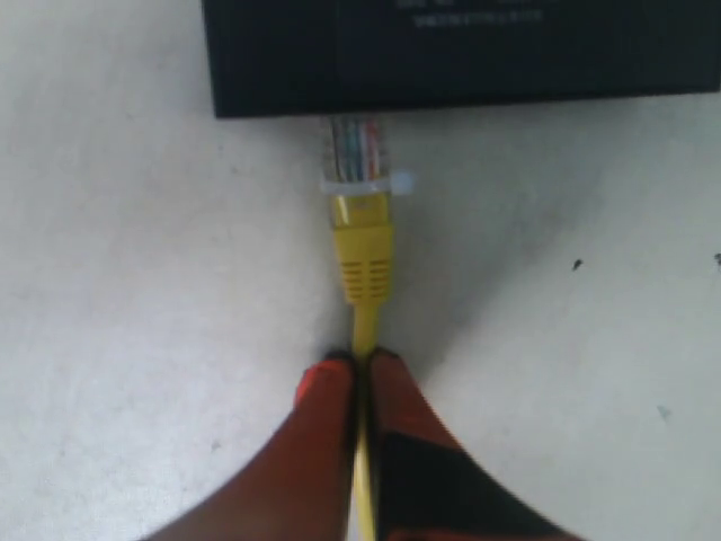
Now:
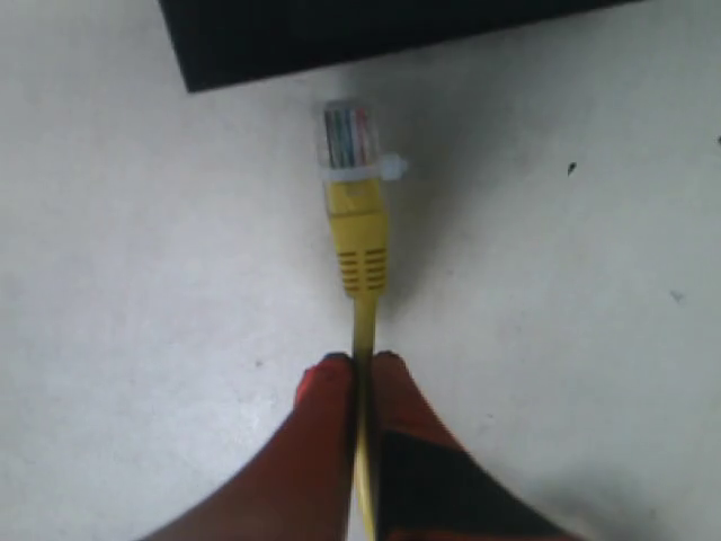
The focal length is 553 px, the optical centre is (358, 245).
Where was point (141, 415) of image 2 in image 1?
[62, 496]
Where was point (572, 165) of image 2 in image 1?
[578, 262]
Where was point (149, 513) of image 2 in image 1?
out of view
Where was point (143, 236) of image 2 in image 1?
[111, 282]
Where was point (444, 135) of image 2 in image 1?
[454, 214]
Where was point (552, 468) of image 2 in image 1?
out of view
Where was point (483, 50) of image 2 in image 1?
[503, 135]
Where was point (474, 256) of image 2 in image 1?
[470, 345]
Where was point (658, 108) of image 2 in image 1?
[663, 216]
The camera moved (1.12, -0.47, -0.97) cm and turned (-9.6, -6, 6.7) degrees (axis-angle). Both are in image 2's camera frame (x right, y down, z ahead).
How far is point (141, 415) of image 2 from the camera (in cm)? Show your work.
Same point in image 1: (62, 496)
Lens distortion: small
Corrected for the turn = (62, 496) rotated by (9.6, 6, -6.7) degrees = (170, 409)
Shift in x = 170 − 141 = 29 px
Pixels from centre = 170 − 358 = -188 px
Depth = (focal length × move right − pixels from centre × move ahead) ÷ shift = (553 × 1.12 − (-188) × (-0.97)) ÷ 29 = (619.36 − 182.36) ÷ 29 = 437 ÷ 29 = 15.1 cm
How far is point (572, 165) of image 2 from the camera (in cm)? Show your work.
Same point in image 1: (578, 262)
Lens distortion: small
Corrected for the turn = (578, 262) rotated by (9.6, 6, -6.7) degrees = (647, 136)
Shift in x = 647 − 572 = 75 px
Pixels from centre = 647 − 358 = 289 px
Depth = (focal length × move right − pixels from centre × move ahead) ÷ shift = (553 × 1.12 − 289 × (-0.97)) ÷ 75 = (619.36 − (-280.33)) ÷ 75 = 899.69 ÷ 75 = 12.0 cm
